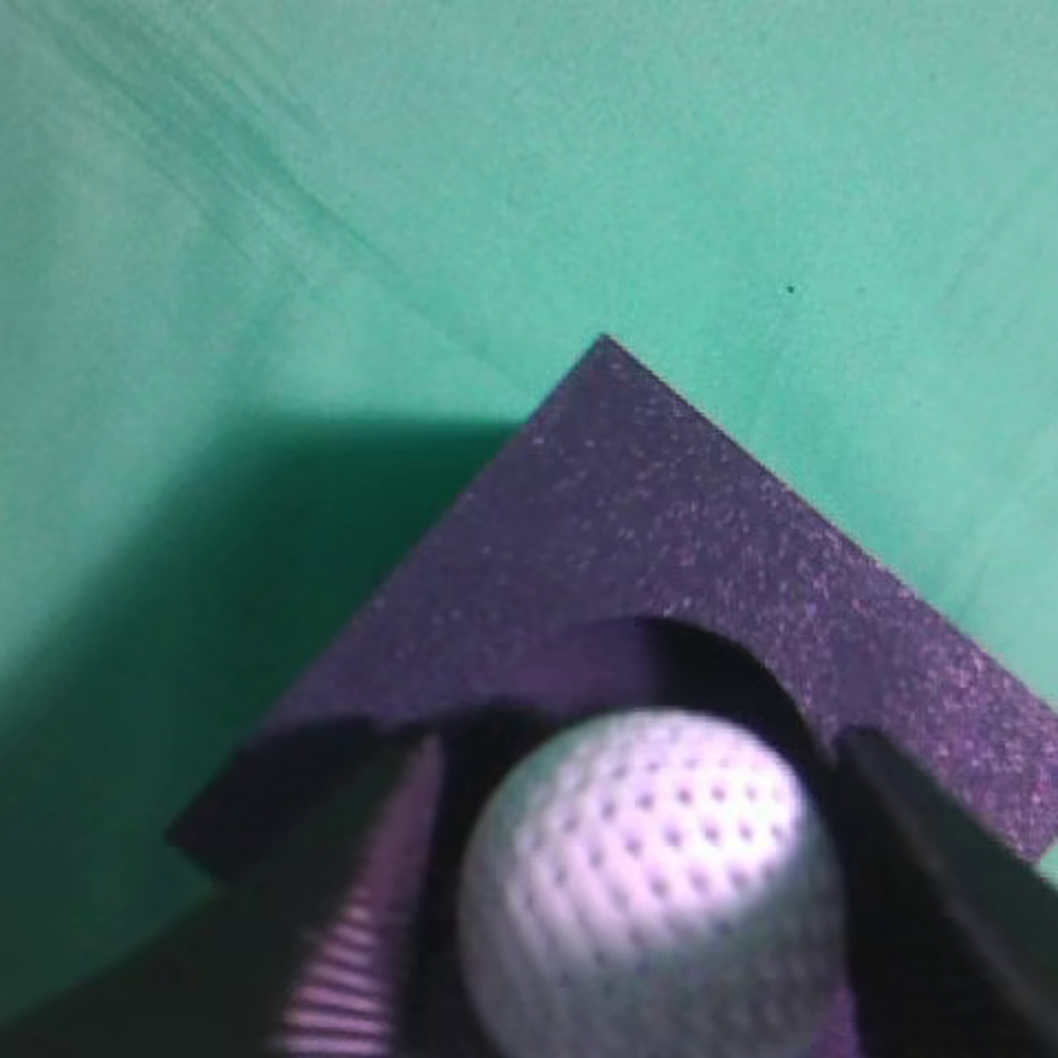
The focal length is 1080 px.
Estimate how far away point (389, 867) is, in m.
0.091
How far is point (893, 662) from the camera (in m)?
0.125
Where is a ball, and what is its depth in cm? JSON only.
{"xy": [653, 887], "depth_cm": 9.8}
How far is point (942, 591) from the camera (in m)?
0.225
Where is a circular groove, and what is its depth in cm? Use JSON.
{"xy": [691, 660], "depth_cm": 12.4}
